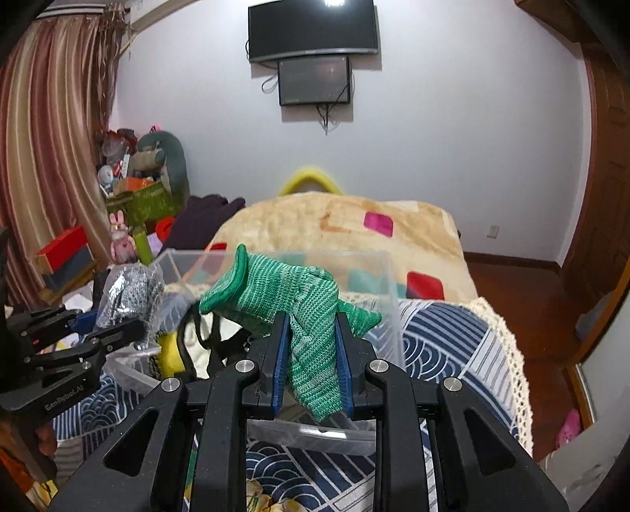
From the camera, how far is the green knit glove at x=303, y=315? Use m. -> 0.118 metres
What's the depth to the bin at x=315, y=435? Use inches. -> 3.7 inches
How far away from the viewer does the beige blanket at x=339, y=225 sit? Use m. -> 0.631 metres
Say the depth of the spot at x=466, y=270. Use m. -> 0.544 metres
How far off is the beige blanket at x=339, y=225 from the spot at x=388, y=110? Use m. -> 0.953 metres
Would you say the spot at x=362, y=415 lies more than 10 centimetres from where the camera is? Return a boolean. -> false
